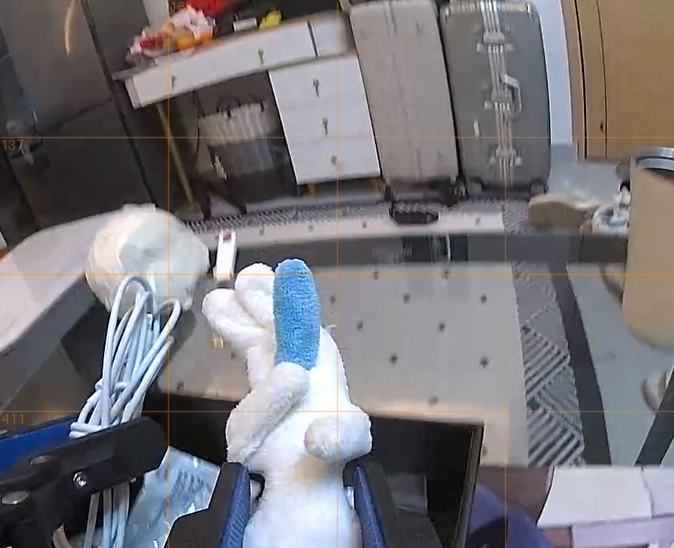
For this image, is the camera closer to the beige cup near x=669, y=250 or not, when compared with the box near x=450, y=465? no
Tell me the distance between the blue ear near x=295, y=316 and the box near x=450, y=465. approx. 100 mm
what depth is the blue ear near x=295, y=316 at approx. 124 mm
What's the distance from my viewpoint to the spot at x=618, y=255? approx. 401 mm
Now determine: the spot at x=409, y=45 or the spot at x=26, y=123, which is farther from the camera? the spot at x=26, y=123
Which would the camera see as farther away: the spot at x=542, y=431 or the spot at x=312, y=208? the spot at x=312, y=208
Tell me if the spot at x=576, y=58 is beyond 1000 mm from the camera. yes
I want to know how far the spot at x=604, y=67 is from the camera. approx. 1643 mm
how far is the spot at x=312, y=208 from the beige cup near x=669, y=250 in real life approx. 1628 mm
